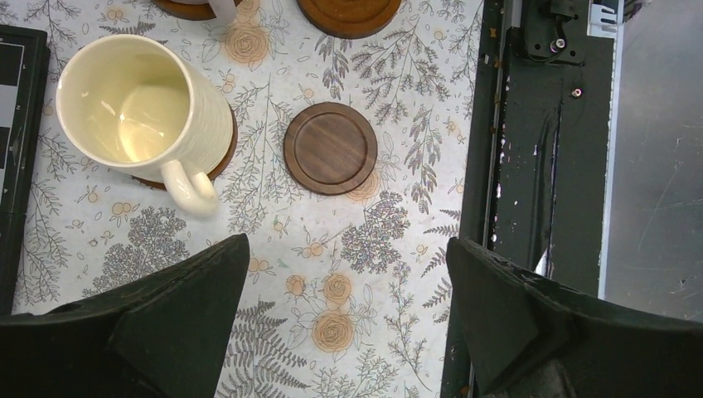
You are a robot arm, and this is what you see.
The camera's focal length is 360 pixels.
**Which side border of the image, left or right, has less space between it and the white mug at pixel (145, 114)? Format: JSON**
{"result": "left"}

**If I slice the image with a vertical cut through the gripper, which piece, right or left, would contain the white mug? Format: JSON**
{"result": "left"}

